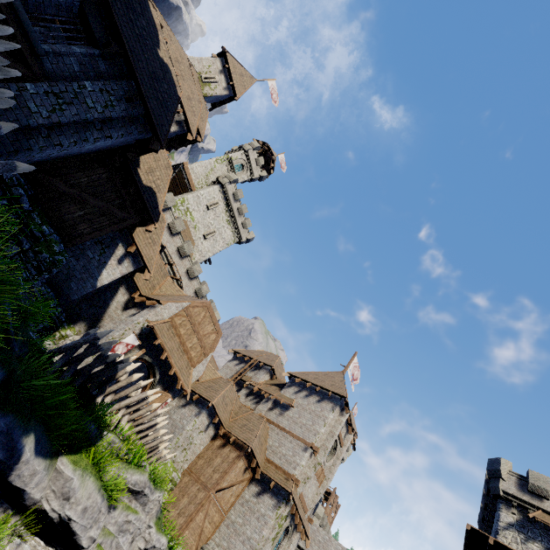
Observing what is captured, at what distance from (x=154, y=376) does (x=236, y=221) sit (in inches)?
1302

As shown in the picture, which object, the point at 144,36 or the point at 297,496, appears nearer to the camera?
the point at 144,36

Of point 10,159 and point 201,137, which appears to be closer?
point 10,159

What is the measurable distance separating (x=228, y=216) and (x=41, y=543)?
42561 mm

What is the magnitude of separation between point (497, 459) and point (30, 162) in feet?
129

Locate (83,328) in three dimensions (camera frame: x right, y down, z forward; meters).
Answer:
(-11.66, 3.26, 17.18)

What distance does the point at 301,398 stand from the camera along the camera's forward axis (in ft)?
89.9

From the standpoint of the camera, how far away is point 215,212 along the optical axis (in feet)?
145

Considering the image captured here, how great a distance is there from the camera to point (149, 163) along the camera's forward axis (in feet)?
44.6

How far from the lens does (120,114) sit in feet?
30.2

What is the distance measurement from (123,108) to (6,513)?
447 inches

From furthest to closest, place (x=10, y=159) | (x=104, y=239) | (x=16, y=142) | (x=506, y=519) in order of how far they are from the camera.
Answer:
(x=506, y=519) → (x=104, y=239) → (x=10, y=159) → (x=16, y=142)

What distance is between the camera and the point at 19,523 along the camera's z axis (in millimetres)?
6796

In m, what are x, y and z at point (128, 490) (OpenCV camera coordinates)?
(-4.79, 7.11, 9.23)

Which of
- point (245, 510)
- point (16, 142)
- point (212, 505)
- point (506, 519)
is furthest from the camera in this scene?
point (506, 519)

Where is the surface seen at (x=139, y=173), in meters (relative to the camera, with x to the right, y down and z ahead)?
(-6.10, -4.57, 12.69)

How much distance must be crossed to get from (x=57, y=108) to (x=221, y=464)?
2219 centimetres

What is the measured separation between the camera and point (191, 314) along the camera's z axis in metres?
19.4

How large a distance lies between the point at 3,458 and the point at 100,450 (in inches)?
153

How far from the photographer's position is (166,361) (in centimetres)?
1859

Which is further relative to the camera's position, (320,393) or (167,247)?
(167,247)

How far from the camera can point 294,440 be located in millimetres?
23817

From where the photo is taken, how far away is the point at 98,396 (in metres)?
10.1
